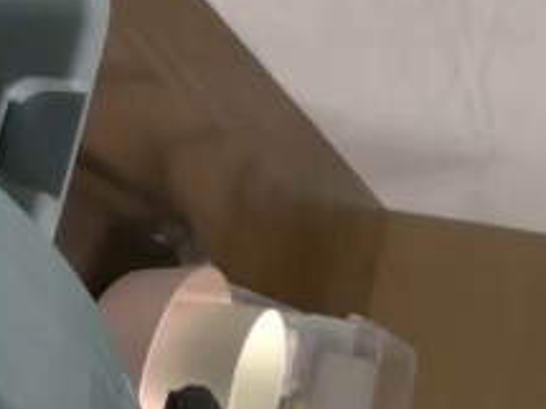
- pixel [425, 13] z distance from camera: 490 millimeters
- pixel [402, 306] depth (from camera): 1129 millimeters
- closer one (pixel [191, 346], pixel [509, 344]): pixel [191, 346]
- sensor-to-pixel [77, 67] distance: 217 millimeters
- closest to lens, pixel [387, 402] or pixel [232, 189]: pixel [232, 189]
